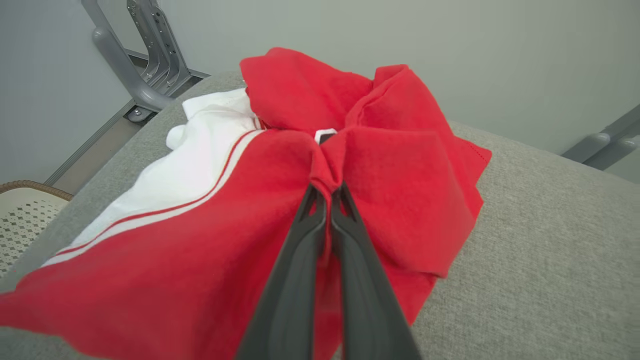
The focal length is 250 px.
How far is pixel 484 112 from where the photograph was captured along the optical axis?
1.536 feet

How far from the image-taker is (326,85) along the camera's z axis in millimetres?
179

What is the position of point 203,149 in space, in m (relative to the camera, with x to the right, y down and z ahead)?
(-0.081, -0.017, 0.170)

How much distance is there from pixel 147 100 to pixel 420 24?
0.59m

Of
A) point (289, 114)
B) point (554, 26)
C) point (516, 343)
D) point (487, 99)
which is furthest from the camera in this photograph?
point (487, 99)

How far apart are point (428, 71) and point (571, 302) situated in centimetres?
38.3

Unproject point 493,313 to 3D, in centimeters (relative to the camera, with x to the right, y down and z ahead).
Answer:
(8.9, 7.1, 12.1)

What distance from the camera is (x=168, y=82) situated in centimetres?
64.1

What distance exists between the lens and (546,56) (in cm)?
36.1

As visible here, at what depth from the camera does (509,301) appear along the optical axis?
125 mm

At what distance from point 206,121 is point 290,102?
0.07 m

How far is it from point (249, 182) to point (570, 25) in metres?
0.48

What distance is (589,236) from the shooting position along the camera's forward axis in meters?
0.15

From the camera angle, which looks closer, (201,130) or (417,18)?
(201,130)

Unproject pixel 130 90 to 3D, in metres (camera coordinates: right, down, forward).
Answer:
(-0.425, -0.189, 0.537)

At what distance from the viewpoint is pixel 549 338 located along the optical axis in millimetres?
116

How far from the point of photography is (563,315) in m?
0.12

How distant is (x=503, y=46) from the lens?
0.36 m

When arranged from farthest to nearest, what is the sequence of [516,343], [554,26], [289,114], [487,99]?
[487,99], [554,26], [289,114], [516,343]

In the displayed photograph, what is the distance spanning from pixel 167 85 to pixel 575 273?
80.0 centimetres

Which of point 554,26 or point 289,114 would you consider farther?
point 554,26

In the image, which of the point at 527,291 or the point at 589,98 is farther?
the point at 589,98

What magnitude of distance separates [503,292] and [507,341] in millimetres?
24
